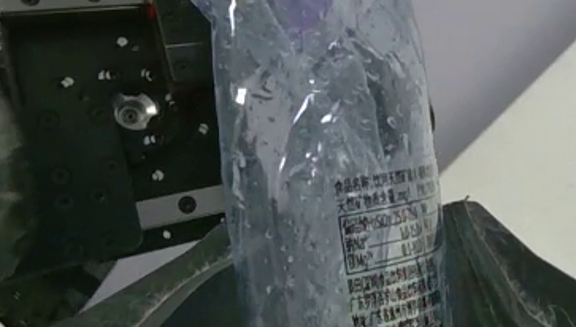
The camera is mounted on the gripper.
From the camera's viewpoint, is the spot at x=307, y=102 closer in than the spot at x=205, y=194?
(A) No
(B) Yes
(B)
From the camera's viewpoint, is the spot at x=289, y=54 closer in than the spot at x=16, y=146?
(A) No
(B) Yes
(B)
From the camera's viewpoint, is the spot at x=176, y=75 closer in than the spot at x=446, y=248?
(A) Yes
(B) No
(B)
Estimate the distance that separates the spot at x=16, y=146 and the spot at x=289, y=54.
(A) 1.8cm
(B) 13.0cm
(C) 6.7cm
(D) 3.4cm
(C)
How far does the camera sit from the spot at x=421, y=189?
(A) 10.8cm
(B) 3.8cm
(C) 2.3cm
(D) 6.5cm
(A)
